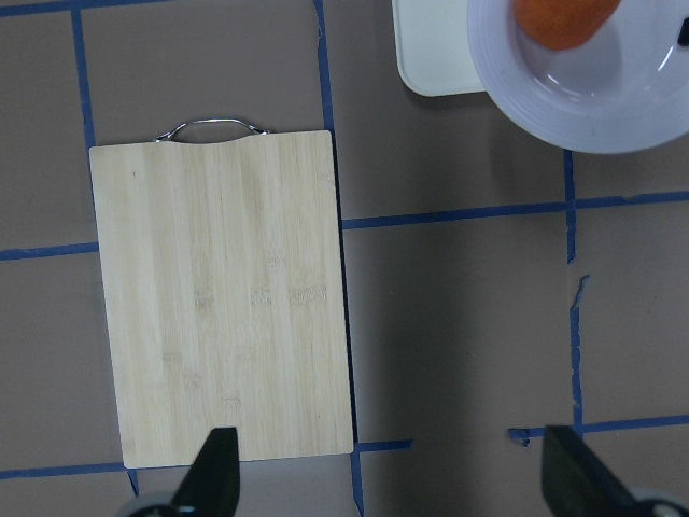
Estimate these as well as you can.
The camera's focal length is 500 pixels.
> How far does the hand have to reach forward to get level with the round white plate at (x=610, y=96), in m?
That'd be 0.280 meters.
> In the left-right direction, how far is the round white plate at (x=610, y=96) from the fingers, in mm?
It's 207 millimeters right.
